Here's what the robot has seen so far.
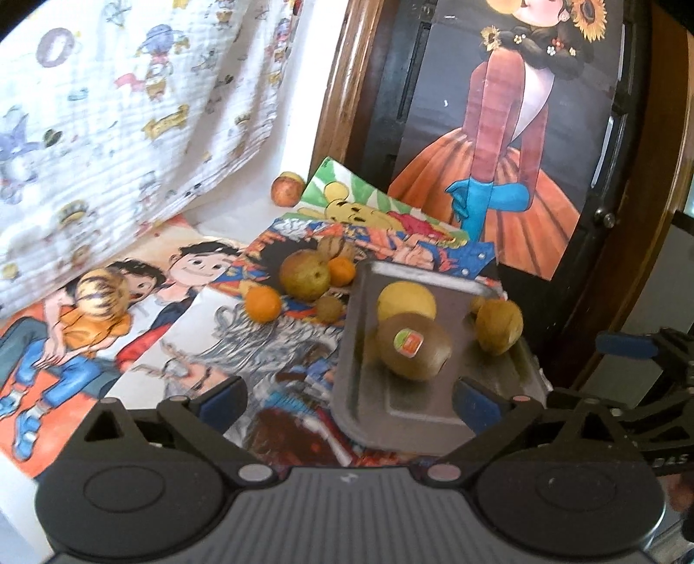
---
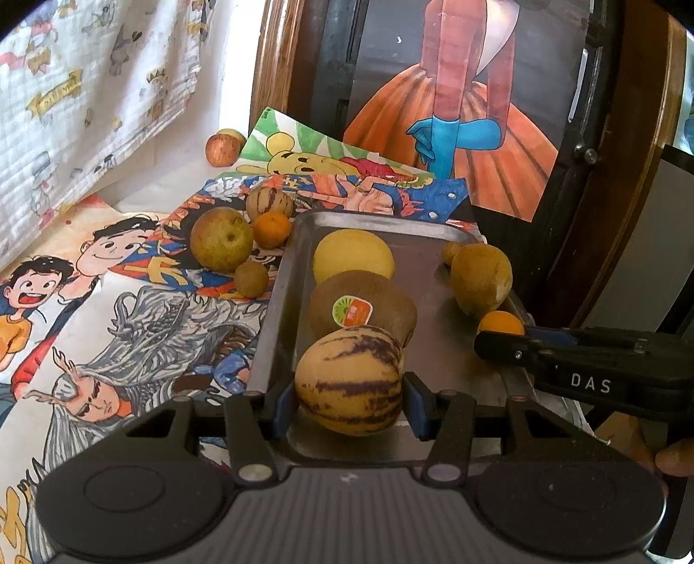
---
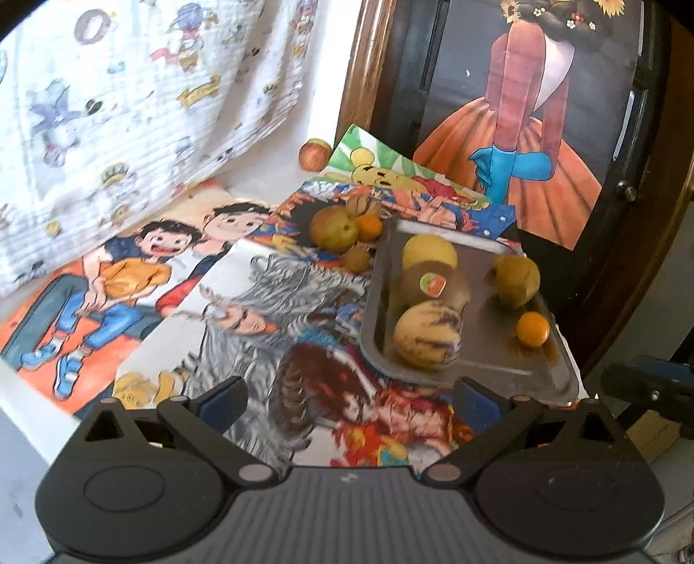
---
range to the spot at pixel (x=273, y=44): 15 inches.
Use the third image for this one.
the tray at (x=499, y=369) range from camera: 10 inches.
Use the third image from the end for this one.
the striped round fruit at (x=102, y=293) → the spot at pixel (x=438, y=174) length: 34 inches.
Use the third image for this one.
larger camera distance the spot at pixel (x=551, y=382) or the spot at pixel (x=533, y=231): The spot at pixel (x=533, y=231).
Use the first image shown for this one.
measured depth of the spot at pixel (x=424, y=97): 29 inches.
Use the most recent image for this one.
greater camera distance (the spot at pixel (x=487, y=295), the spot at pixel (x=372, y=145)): The spot at pixel (x=372, y=145).
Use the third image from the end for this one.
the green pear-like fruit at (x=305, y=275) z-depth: 12 inches.
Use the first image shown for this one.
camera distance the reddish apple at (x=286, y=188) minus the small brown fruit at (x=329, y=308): 11 inches.
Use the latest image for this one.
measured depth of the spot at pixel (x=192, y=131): 12 inches.
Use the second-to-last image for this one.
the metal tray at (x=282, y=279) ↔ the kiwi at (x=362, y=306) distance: 3 inches.
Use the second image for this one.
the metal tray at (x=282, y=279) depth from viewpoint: 9 inches.
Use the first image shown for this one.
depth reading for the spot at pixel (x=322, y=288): 12 inches.
